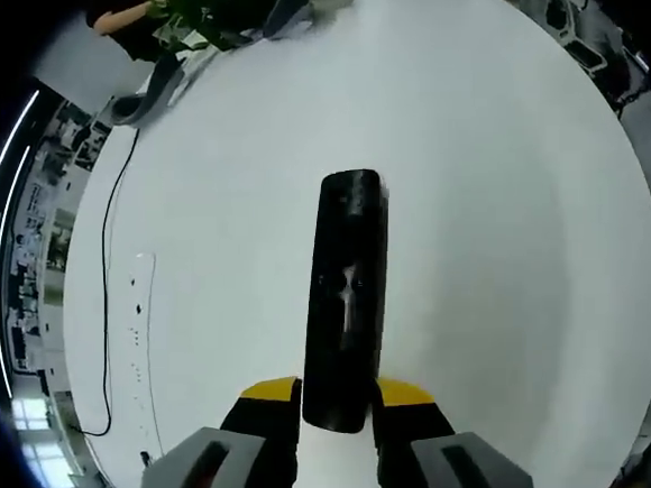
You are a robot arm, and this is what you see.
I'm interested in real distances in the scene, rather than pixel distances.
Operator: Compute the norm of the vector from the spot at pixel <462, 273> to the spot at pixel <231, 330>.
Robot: 15.9 centimetres
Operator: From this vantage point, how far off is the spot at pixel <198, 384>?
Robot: 15.3 centimetres
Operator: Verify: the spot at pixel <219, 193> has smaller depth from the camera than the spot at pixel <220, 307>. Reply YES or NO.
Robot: NO
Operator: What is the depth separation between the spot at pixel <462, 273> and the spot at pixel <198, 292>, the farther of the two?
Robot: 4.9 centimetres
